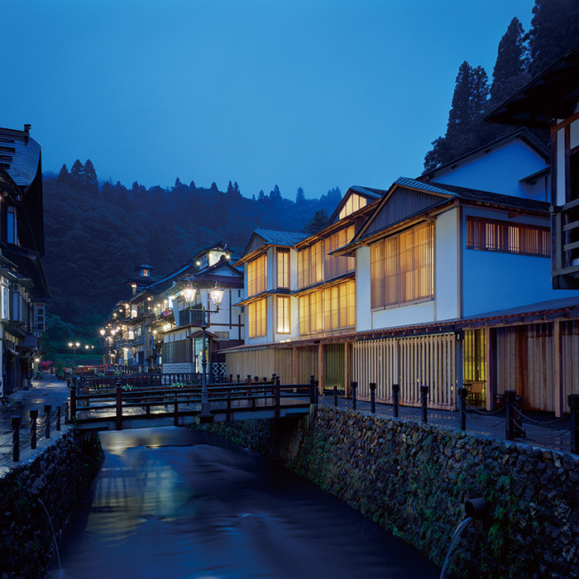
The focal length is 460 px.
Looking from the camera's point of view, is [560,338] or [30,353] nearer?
[560,338]

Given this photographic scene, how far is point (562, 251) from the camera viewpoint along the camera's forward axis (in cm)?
1136

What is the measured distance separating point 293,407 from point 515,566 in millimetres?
11724

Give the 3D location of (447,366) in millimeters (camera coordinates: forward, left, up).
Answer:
(16656, -5645, -2741)

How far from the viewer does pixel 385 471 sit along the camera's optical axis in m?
13.6

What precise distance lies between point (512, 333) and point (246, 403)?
1304 centimetres

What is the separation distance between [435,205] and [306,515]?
1220cm

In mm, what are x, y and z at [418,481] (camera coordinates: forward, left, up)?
(11953, -3328, -4944)

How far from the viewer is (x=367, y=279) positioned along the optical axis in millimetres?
23625

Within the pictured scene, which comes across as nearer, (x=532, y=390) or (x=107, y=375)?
(x=532, y=390)

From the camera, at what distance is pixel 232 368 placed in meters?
38.0

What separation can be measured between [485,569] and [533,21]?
54.0 meters

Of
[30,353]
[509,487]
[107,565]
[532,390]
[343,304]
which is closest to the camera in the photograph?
[509,487]

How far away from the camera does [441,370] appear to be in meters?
16.8

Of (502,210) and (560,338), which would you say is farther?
(502,210)

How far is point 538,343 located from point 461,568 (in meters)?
8.68

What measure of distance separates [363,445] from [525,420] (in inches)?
193

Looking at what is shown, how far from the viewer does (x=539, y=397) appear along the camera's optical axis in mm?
15617

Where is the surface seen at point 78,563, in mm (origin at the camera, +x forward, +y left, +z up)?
(11398, 5181, -6722)

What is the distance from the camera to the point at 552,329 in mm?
15172

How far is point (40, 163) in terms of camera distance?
34.5 m

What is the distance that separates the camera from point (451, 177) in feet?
77.0

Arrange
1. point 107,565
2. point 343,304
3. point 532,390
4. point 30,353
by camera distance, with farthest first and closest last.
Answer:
point 30,353 > point 343,304 > point 532,390 > point 107,565
